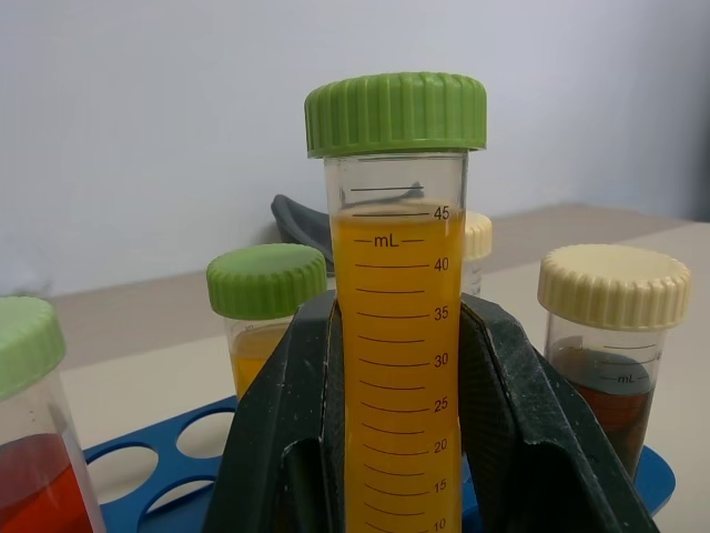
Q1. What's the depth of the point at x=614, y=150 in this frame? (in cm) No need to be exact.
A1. Looks like 80 cm.

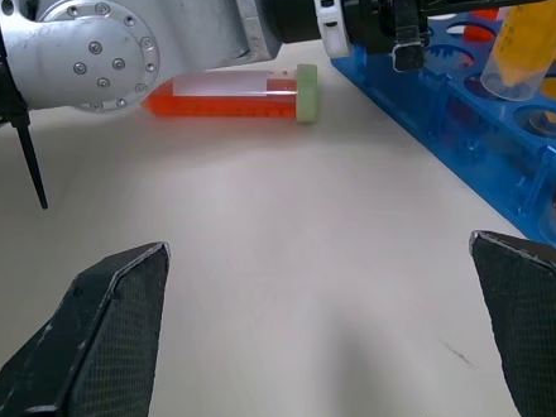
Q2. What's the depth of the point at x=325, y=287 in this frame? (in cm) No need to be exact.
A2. Looks like 21 cm.

